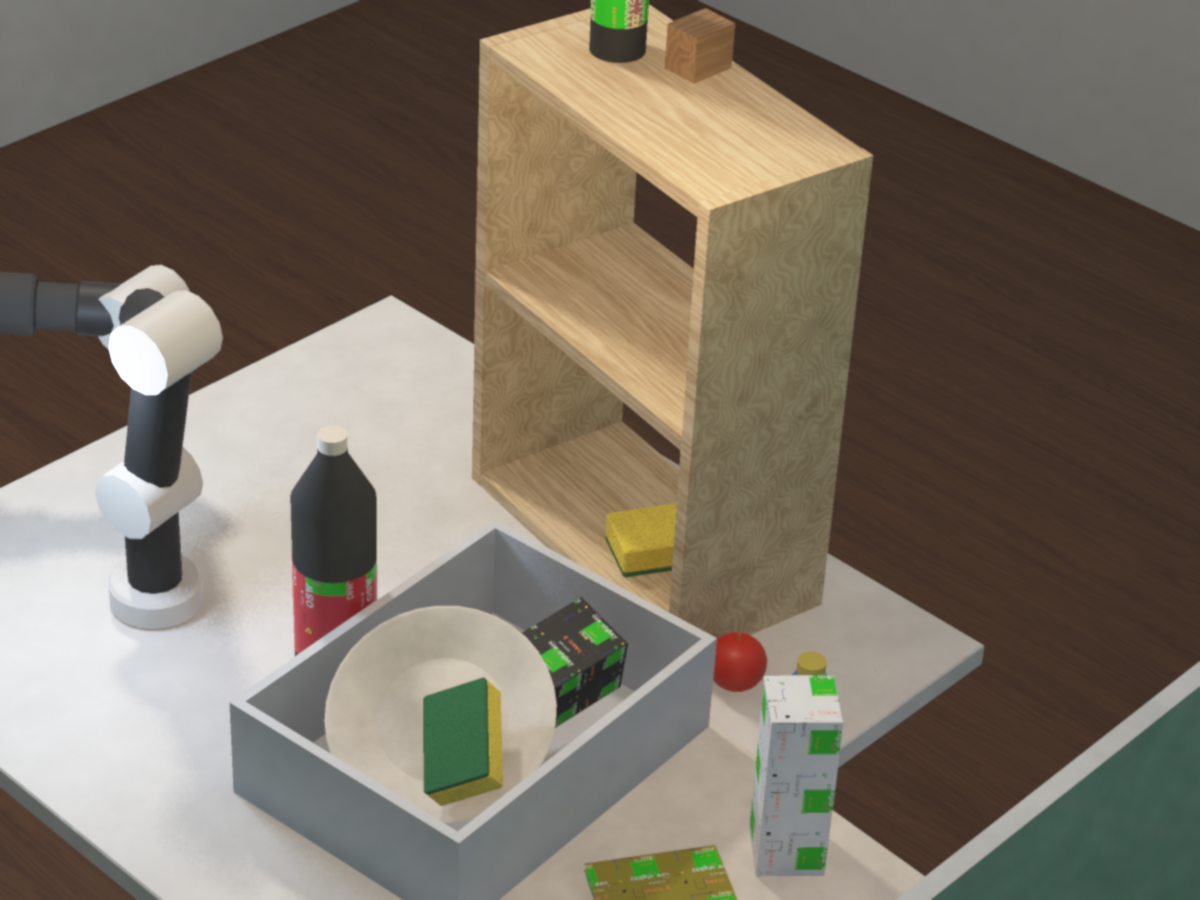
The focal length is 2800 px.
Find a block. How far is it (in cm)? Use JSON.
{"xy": [699, 45], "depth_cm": 286.2}
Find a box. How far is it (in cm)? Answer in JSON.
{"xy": [795, 775], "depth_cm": 268.5}
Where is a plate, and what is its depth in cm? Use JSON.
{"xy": [425, 666], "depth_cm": 281.2}
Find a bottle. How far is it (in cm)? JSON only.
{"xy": [331, 541], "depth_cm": 282.9}
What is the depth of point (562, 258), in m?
3.123
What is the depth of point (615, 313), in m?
3.036
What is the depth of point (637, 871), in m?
2.746
